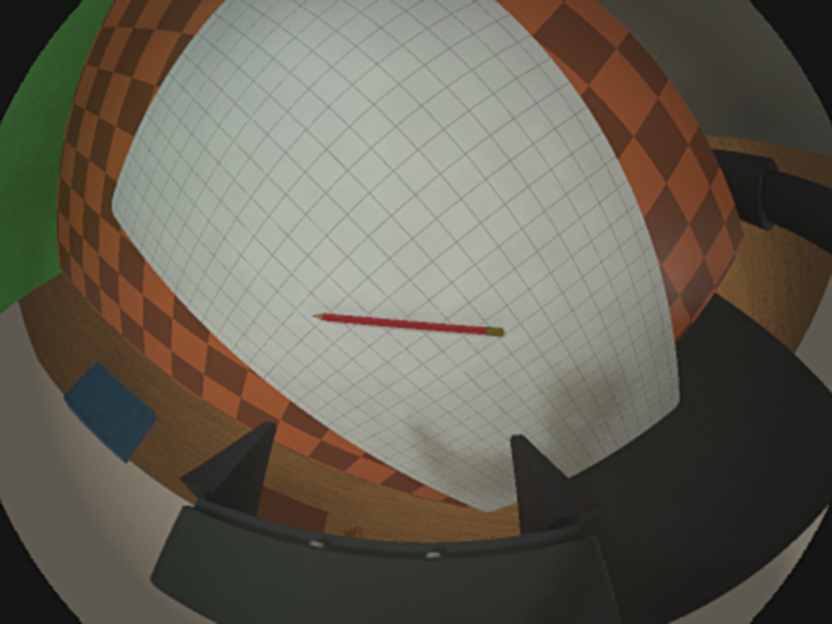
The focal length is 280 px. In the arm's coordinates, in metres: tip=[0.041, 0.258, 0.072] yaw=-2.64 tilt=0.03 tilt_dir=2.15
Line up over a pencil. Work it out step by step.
Pencil: at (411, 324)
Where the gripper would land: (403, 314)
Error right in the image ≈ 0.007 m
Error up in the image ≈ -0.005 m
Image right, in the arm's axes = (cos(yaw), sin(yaw)) = (cos(-2.64), sin(-2.64)) = (-0.877, -0.481)
Image up, in the arm's axes = (-sin(yaw), cos(yaw)) = (0.481, -0.877)
Move = error right × image right + error up × image up = 0.007 × (-0.877, -0.481) + (-0.005) × (0.481, -0.877) = (-0.009, 0.001) m
New position = tip + move = (0.041, 0.258) + (-0.009, 0.001) = (0.032, 0.259) m
Distance to move = √((-0.009)² + 0.001²) = 0.009 m
Lined up before the move (within 0.02 m)? 0.009 < 0.02, so yes
